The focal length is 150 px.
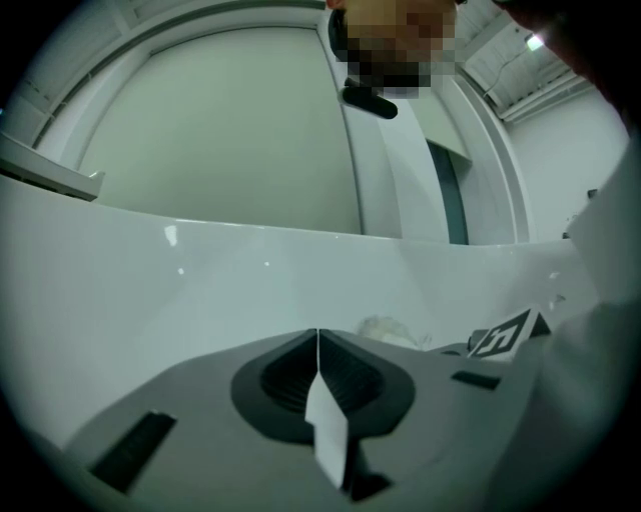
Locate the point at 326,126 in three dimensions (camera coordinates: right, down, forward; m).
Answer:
(0.020, -0.498, 0.479)

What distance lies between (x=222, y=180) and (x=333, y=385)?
0.534m

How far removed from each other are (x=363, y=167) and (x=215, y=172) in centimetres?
46.3

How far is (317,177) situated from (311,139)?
16.1cm

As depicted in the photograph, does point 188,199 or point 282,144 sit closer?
point 188,199

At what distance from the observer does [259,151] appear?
0.418 meters

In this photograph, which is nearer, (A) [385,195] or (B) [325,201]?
(A) [385,195]

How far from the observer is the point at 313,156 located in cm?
46.6

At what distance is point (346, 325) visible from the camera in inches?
8.69

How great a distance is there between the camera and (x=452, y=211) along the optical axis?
92.5cm

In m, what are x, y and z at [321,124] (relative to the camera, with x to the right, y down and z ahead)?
(0.001, -0.505, 0.476)

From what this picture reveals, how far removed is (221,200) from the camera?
1.265 ft

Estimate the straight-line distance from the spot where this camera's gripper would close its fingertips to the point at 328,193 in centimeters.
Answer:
44.6

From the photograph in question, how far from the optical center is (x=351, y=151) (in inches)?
19.13

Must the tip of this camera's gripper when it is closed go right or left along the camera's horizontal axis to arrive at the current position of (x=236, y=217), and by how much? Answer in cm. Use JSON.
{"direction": "left", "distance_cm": 25.0}

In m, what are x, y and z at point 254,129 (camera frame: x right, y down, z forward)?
(-0.230, -0.440, 0.413)

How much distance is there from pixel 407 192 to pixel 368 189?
0.381ft

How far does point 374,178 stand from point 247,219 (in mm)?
380

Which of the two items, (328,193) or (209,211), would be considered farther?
(328,193)

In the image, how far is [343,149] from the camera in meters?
0.493

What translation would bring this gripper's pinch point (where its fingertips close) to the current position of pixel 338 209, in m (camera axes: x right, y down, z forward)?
(0.049, -0.203, 0.372)

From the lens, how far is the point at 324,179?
0.473 m

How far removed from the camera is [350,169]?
0.496 m

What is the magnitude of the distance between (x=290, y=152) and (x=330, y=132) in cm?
18.7
